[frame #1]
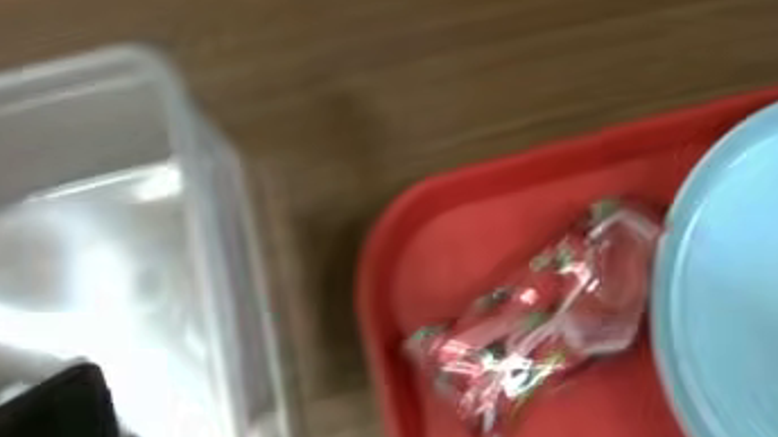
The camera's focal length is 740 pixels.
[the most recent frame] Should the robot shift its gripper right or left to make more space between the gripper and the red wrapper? Left.
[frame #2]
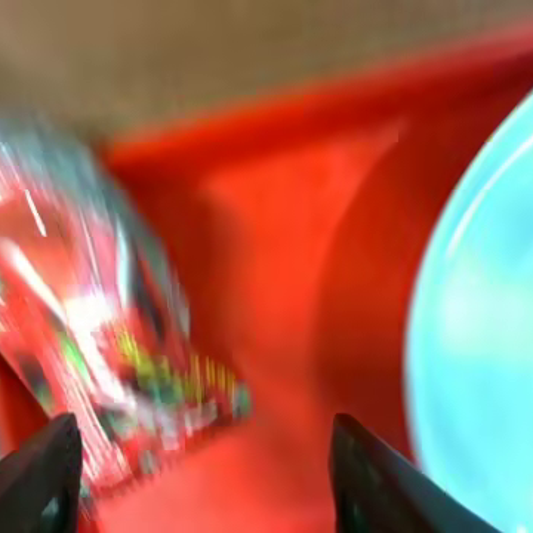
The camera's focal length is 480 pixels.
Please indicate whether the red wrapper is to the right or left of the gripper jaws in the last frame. Left.
